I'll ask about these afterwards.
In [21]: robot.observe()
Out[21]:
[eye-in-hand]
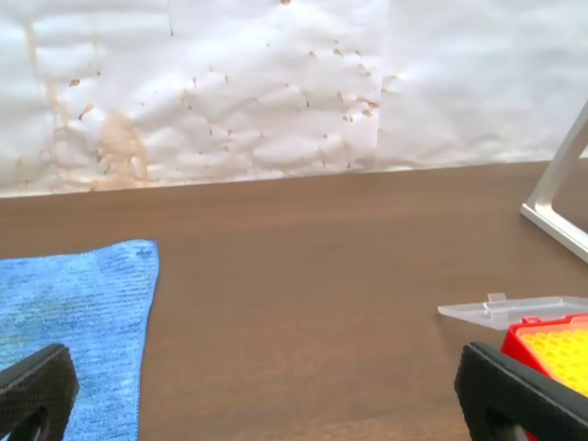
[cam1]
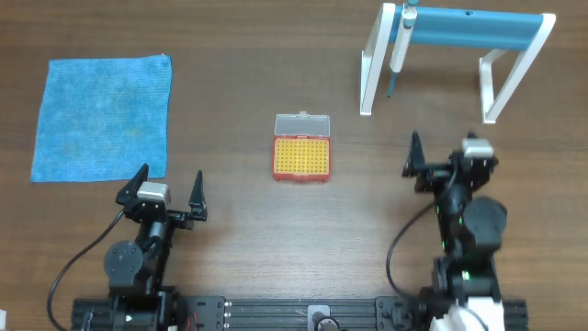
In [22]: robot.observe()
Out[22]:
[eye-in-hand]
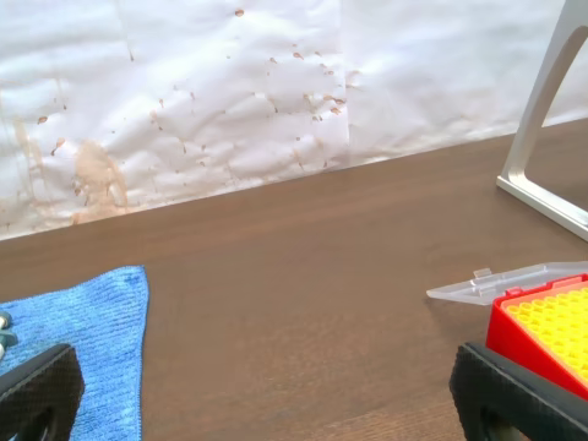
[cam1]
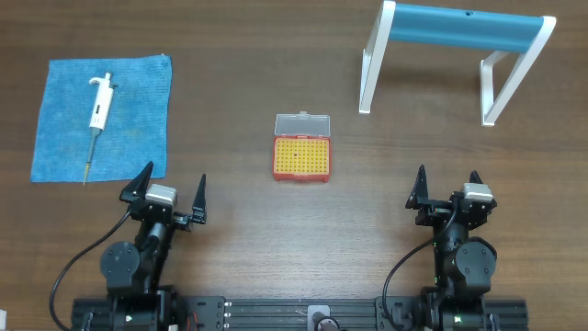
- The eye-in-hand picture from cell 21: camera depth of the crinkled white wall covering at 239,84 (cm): 56
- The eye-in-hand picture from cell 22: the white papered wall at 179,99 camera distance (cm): 55
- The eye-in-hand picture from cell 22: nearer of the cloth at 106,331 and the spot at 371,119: cloth at 106,331
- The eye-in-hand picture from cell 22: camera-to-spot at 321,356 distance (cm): 32
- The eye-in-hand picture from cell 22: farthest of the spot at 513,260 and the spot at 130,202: spot at 130,202
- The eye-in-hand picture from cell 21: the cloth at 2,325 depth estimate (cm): 33
